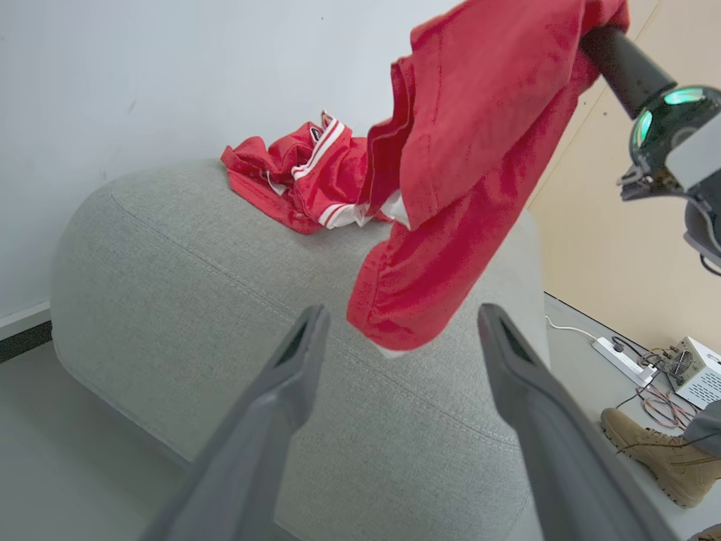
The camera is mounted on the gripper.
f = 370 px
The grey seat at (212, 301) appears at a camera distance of thirteen inches.
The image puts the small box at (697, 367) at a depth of forty-five inches.
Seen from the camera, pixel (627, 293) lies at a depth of fifty-six inches.
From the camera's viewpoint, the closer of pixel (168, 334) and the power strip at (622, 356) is pixel (168, 334).
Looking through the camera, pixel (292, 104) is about thirty-one inches away.
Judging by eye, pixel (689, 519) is twenty-nine inches from the camera.
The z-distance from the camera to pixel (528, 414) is three inches.
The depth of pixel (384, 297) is nine inches.
